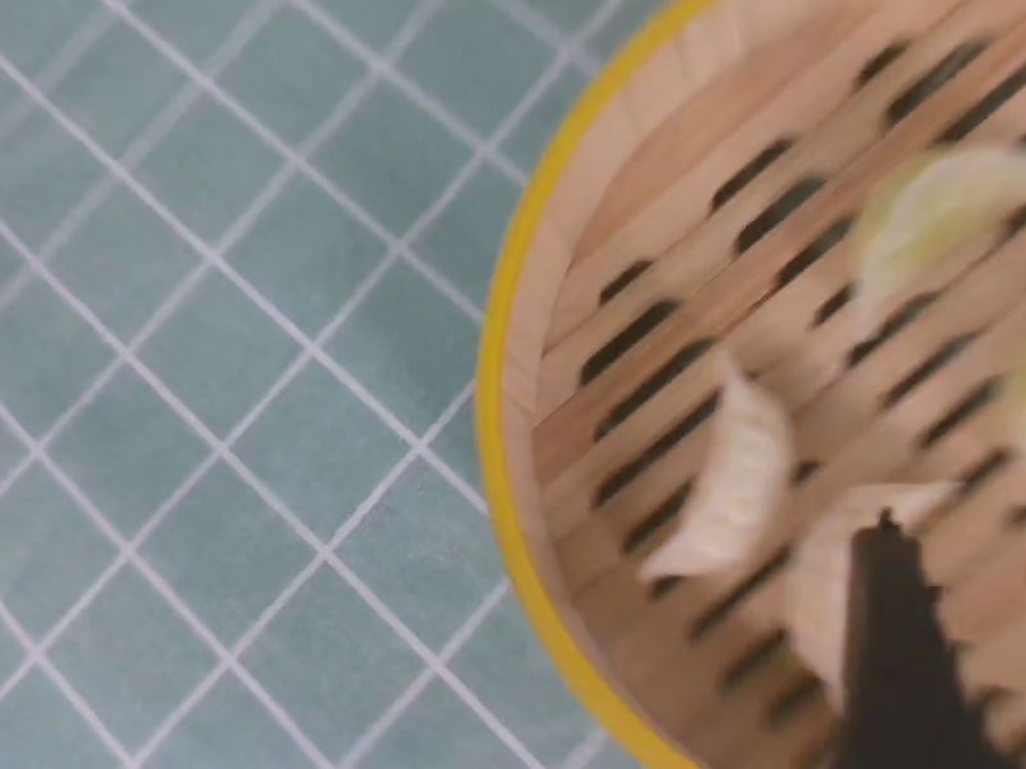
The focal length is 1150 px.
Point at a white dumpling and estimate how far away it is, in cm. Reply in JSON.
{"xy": [737, 494], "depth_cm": 24.7}
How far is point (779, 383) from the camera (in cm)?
26.7
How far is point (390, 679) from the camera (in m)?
0.319
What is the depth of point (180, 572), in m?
0.336
